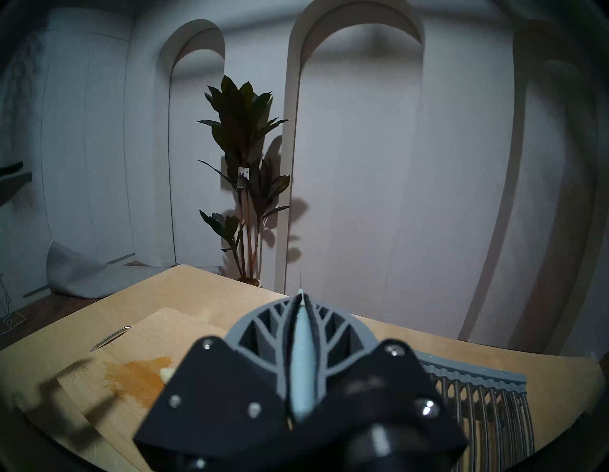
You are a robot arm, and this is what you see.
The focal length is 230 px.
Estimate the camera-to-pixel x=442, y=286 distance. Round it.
1.3 meters
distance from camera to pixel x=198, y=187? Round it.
2.0 meters
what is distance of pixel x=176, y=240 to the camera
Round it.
2.3 meters
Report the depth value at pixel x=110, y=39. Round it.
1.5 meters
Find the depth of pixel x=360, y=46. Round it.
1.3 meters
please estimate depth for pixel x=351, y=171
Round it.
1.5 meters
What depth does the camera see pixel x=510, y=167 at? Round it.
1.2 meters
